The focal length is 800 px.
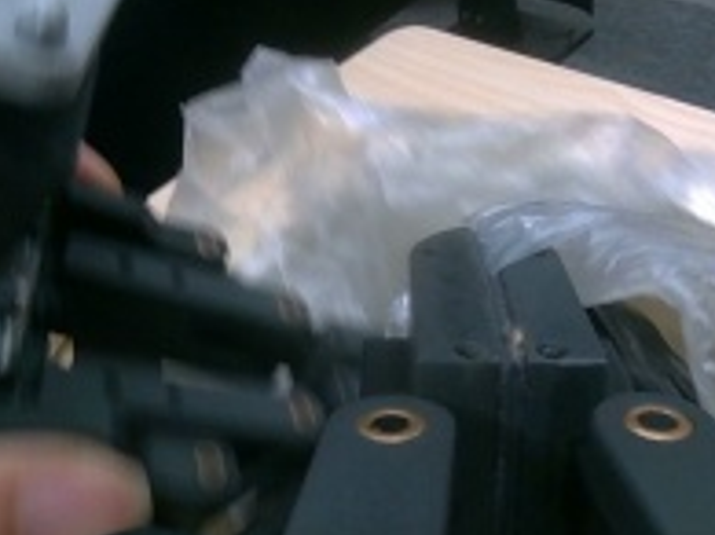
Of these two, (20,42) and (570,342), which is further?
(570,342)

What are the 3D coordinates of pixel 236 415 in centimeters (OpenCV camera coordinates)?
(-1.9, 2.4, 13.2)

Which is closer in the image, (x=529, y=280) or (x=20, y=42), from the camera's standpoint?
(x=20, y=42)

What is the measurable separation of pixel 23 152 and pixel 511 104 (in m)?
0.447

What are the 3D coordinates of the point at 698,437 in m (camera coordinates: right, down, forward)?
(0.037, 0.018, 0.084)

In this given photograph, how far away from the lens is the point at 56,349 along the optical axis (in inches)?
4.97

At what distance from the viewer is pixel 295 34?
4.914 ft

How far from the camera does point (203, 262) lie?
171 mm

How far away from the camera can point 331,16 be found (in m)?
1.536

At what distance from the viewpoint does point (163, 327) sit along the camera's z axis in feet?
0.498

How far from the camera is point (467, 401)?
97 millimetres

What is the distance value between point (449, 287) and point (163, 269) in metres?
0.066

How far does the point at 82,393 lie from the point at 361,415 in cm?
4.0

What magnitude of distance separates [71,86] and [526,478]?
6.8cm

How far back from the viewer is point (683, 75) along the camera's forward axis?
4.936 ft

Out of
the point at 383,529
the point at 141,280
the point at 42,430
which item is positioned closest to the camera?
the point at 383,529

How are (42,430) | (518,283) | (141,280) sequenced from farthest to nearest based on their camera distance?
(141,280)
(518,283)
(42,430)

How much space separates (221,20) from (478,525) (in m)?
1.384

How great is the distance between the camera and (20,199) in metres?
0.083

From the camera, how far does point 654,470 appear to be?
7.9 centimetres

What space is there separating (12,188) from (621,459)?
0.068 meters

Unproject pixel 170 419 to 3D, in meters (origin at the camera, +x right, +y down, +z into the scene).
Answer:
(-0.027, 0.022, 0.118)
